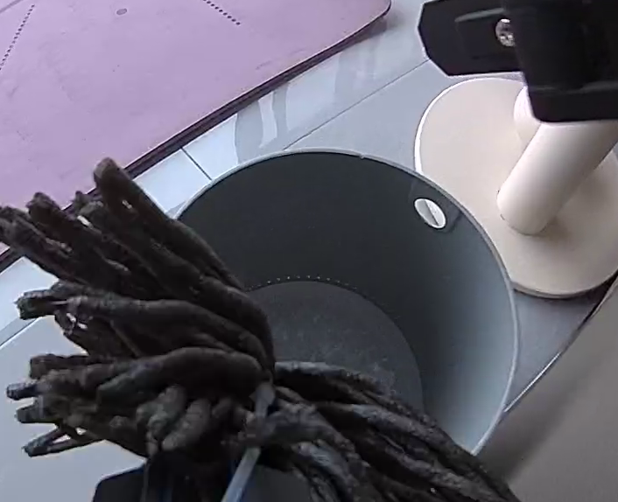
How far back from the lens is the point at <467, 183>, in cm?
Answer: 66.4
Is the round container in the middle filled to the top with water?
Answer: No, the container looks empty.
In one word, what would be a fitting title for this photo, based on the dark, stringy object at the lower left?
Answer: Mop
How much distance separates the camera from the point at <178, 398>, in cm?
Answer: 10.6
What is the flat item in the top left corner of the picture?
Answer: It is a pinkish-purple mat.
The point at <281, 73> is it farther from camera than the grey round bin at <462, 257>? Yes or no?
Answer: Yes.
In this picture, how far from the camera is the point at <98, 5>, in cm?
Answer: 80.1
